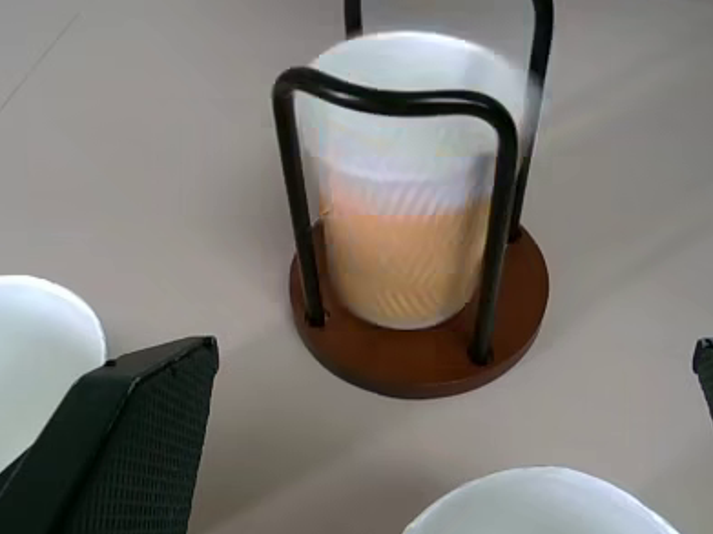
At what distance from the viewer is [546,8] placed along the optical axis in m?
0.23

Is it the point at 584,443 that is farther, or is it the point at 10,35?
the point at 10,35

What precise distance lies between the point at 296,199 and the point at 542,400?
118 mm

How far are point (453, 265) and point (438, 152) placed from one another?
47mm

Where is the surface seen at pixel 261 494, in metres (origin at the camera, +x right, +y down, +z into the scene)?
(-0.033, 0.079, 0.245)

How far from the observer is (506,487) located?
0.16 metres

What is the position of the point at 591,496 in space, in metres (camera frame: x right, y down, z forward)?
(0.051, 0.050, 0.152)

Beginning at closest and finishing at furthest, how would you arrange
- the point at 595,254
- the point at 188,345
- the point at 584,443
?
the point at 188,345
the point at 584,443
the point at 595,254

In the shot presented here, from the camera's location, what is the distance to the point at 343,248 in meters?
0.24

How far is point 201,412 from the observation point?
0.10 metres

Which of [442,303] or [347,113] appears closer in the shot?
[347,113]

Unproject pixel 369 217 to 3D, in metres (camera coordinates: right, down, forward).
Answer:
(0.004, -0.015, 0.224)

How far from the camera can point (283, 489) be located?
24.6 centimetres

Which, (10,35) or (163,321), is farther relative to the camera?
(10,35)

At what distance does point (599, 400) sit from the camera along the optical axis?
26.2 centimetres

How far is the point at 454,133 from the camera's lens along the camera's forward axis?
204 mm

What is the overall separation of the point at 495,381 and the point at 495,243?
0.07 m

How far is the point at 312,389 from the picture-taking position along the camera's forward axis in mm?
272

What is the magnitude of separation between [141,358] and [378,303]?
17.1 centimetres

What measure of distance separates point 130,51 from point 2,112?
0.255ft

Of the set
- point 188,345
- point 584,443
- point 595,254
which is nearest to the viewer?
point 188,345

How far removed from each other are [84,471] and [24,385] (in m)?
0.18

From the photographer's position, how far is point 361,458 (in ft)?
0.83
